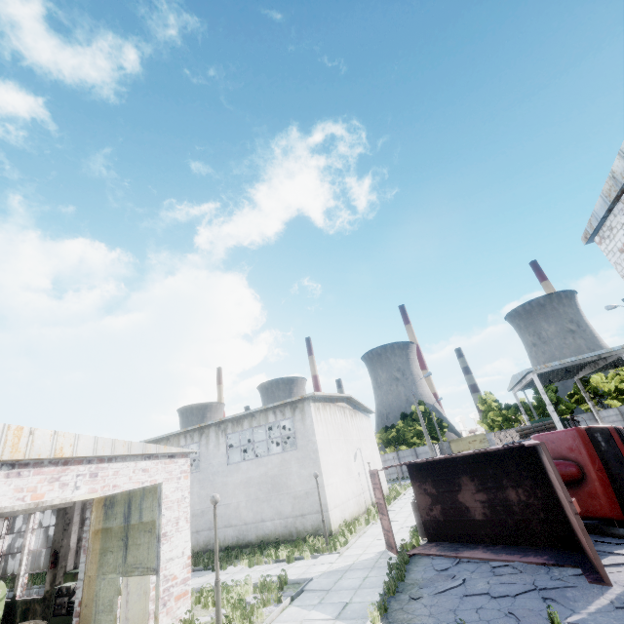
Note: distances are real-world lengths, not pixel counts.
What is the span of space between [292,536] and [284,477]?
3.19 meters

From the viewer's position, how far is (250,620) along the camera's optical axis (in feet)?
29.4

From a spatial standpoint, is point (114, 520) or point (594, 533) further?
point (594, 533)

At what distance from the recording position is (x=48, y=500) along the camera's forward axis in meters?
7.60

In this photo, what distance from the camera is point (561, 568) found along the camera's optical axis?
8.51 metres

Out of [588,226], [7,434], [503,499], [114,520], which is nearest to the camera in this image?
[7,434]

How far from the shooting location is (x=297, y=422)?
2088cm

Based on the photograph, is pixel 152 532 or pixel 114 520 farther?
pixel 114 520

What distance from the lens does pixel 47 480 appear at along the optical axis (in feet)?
25.4

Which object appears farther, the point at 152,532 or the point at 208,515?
the point at 208,515

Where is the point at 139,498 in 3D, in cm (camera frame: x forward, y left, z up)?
(769, 424, -460)

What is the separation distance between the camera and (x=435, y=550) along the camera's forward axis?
11664 mm

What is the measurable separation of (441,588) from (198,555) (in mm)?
15125

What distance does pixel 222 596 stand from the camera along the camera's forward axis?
33.8ft

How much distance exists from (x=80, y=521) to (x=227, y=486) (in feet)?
32.9

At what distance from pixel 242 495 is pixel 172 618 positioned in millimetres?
11735

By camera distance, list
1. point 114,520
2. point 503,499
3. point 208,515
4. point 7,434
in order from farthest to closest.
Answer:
point 208,515
point 503,499
point 114,520
point 7,434

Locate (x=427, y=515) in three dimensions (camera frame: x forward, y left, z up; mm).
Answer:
(13086, -4846, -8526)

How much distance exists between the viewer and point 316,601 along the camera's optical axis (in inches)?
380

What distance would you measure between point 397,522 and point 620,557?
39.4ft

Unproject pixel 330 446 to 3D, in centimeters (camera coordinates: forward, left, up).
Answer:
(2164, -125, -930)

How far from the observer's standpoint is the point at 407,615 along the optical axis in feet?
25.4

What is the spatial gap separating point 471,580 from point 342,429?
16.5 m
